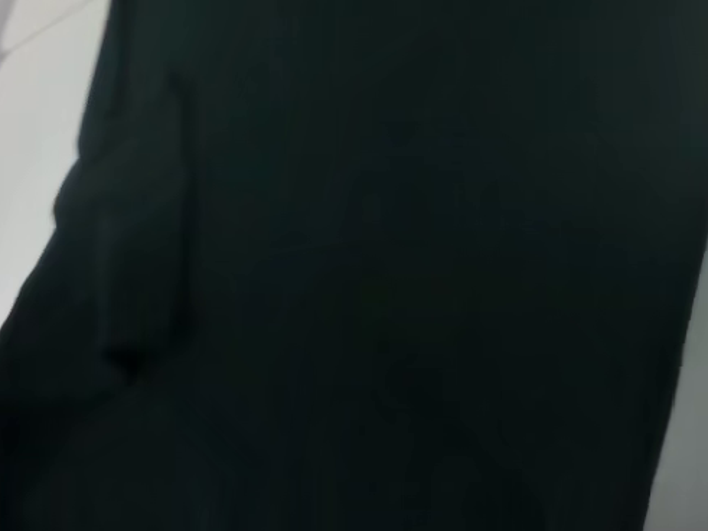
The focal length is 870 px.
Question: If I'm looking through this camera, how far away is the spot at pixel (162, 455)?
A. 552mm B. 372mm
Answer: B

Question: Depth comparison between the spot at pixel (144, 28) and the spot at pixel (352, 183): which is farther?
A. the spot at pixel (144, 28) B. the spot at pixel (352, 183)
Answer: A

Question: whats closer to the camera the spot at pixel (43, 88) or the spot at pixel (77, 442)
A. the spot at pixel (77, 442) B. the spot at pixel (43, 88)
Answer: A

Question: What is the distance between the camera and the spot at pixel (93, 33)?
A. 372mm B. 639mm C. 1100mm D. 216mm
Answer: B

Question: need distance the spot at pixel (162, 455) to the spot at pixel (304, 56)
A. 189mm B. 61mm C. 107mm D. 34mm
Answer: A

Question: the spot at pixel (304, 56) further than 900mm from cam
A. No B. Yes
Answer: A

